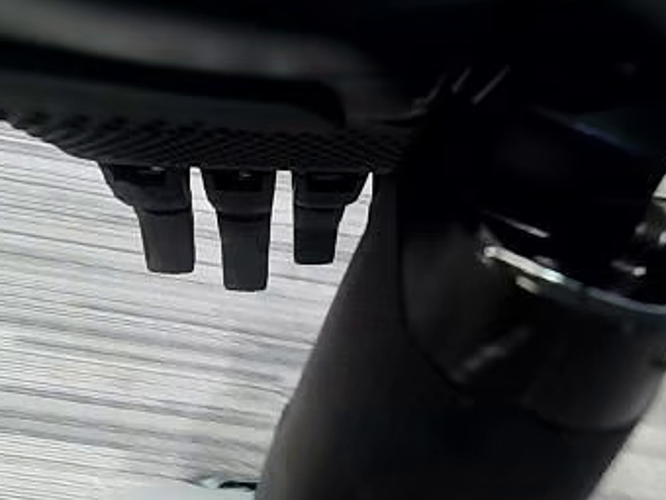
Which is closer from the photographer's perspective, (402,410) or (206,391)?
(402,410)

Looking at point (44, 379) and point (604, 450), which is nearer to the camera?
point (604, 450)

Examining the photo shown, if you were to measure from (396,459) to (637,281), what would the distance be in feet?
0.132

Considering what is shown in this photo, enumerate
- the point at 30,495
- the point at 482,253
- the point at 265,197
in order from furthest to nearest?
the point at 30,495
the point at 265,197
the point at 482,253

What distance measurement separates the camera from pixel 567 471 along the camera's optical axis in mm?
81

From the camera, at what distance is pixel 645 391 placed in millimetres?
78

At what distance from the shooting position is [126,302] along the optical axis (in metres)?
0.597

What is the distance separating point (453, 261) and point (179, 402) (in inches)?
21.07

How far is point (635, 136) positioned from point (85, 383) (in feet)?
1.914

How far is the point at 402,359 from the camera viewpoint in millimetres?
82

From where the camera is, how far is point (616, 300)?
0.230 ft

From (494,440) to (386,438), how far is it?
1.5 centimetres

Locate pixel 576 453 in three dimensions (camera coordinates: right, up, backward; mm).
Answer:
(33, -28, -80)

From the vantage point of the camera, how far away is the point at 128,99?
6.4 centimetres

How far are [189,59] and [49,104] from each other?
18 millimetres

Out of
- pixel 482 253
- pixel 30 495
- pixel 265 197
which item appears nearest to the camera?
pixel 482 253

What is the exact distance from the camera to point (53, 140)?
79 mm

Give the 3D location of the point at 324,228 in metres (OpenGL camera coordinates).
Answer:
(-0.002, 0.005, -0.144)

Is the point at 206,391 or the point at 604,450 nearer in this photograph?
the point at 604,450

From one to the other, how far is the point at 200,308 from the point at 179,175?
50.0 centimetres

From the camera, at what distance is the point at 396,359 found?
0.269ft

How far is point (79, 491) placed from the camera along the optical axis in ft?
1.725

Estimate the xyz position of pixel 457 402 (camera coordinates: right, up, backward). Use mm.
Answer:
(16, -20, -78)
